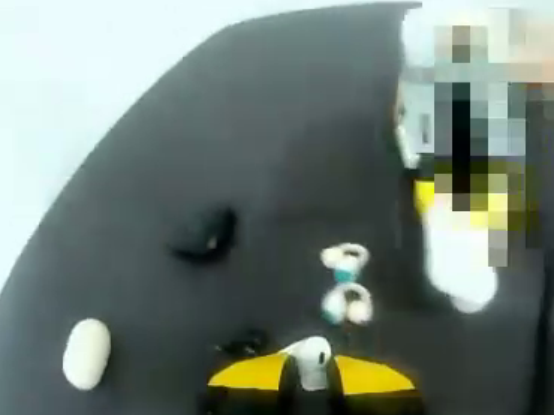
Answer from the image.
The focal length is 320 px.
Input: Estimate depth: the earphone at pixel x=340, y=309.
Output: The earphone at pixel x=340, y=309 lies at roughly 17.6 centimeters from the camera.
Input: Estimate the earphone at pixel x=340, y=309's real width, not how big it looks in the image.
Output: From the image, the width of the earphone at pixel x=340, y=309 is estimated at 3.0 centimeters.
